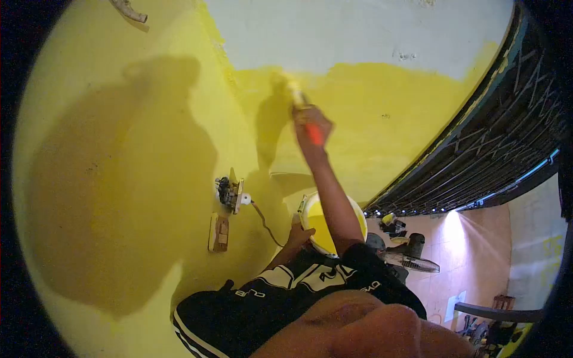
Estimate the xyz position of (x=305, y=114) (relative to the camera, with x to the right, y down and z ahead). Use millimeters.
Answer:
(24, -116, 332)

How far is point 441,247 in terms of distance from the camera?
5.031ft

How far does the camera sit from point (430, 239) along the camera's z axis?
1.613 metres

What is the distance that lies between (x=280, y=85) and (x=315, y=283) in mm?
433

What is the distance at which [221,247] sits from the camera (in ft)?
1.142

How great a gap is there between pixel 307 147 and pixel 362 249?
266 millimetres

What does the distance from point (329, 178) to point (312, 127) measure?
11.6cm

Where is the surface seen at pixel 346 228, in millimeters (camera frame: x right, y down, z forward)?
(121, 120, 390)

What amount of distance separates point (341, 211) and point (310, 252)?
0.791 ft

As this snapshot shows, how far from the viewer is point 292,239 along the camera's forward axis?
0.561m

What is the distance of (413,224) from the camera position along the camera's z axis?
1677 millimetres

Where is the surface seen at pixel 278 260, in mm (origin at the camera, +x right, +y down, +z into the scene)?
(-42, 249, 495)

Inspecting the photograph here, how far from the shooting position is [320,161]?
0.378 meters

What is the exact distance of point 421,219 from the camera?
1691 mm

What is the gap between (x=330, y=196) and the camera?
393 millimetres

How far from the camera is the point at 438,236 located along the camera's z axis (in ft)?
5.236
